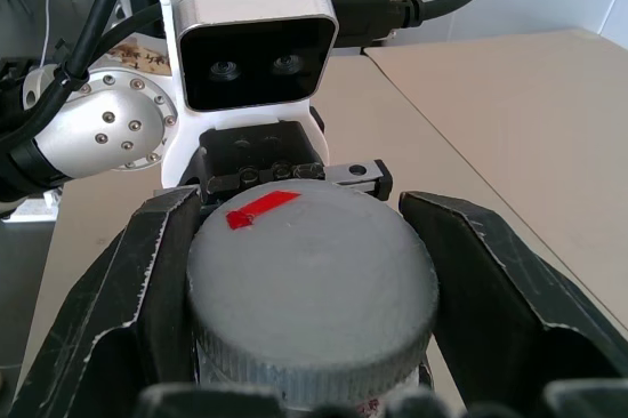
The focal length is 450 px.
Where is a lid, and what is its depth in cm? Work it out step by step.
Pixel: (310, 290)
Endpoints: (187, 263), (432, 328)
Apparent size = sqrt((432 - 187)^2 + (328 - 263)^2) = 253 px
Physical size: about 4.3 cm
Distance = focal length * physical size / apparent size = 450 * 4.3 / 253 = 7.6 cm
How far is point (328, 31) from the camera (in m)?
0.110
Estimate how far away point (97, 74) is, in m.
0.190
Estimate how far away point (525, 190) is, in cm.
40.5
